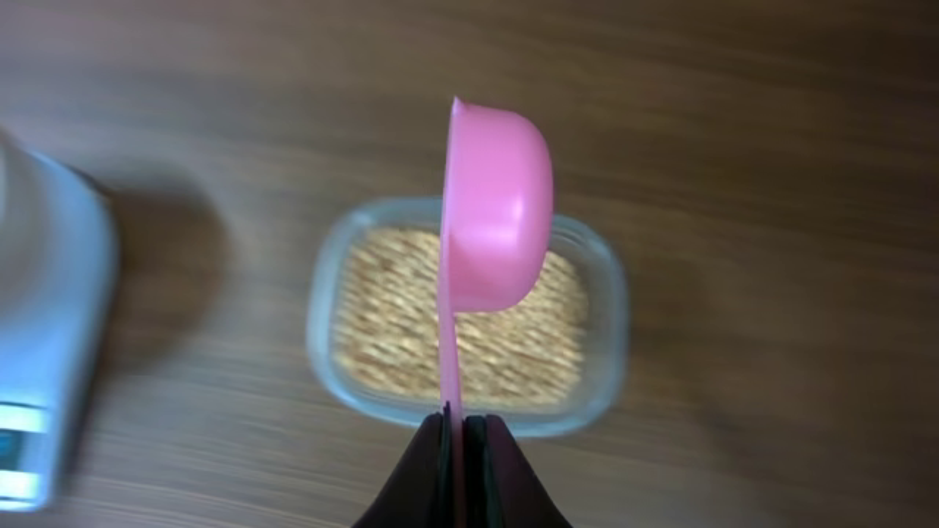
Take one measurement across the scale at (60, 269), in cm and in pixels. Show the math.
Physical size ≈ 19.9 cm
Edge pixels: (58, 165), (58, 480)
Size in the image = 480 − 165 = 315 px
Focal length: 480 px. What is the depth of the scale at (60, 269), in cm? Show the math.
Distance from the camera = focal length × physical size ÷ size in the image = 480 × 19.9 ÷ 315 = 30.3 cm
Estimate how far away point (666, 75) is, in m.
0.363
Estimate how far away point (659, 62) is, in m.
0.365
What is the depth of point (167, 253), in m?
0.323
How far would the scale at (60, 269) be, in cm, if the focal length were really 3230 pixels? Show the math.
Distance from the camera = focal length × physical size ÷ size in the image = 3230 × 19.9 ÷ 315 = 204.1 cm
